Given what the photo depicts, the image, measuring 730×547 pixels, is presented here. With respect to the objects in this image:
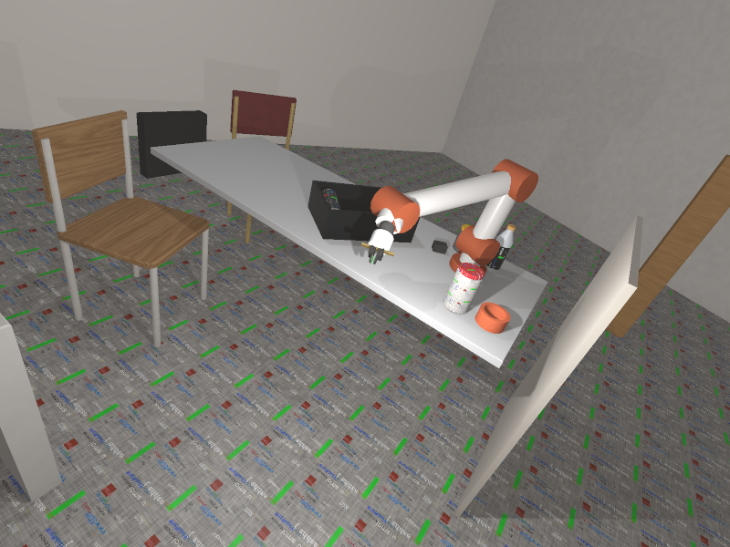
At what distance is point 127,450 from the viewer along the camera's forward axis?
1.38 meters

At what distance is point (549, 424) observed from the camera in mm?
1961

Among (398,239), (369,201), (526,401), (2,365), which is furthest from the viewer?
(369,201)

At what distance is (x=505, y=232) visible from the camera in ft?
5.00

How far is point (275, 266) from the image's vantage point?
2483 millimetres

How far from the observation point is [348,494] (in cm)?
143.8

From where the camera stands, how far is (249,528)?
1274 mm

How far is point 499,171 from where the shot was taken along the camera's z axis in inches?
53.17

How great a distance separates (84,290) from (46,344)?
1.194 feet

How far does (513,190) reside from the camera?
4.359ft

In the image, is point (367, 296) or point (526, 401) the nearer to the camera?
point (526, 401)

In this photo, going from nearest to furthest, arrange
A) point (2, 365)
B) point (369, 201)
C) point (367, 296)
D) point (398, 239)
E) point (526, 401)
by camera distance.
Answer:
point (2, 365)
point (526, 401)
point (398, 239)
point (369, 201)
point (367, 296)

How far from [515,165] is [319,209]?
0.71 metres

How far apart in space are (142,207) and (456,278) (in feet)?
4.79

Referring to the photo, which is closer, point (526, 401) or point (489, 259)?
point (526, 401)

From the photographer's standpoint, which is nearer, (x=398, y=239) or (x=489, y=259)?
(x=489, y=259)

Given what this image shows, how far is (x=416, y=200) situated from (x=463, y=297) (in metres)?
0.34

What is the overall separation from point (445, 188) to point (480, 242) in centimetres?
27.8

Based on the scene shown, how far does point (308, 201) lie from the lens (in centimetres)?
165.5

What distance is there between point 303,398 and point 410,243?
81.6 cm

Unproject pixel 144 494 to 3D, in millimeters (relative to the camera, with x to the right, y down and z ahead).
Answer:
(-712, 715, 1279)

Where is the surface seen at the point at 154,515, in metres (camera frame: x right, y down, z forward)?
(-0.658, 0.758, 1.238)

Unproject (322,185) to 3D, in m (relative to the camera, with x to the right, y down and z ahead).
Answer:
(-0.174, -0.361, 1.621)
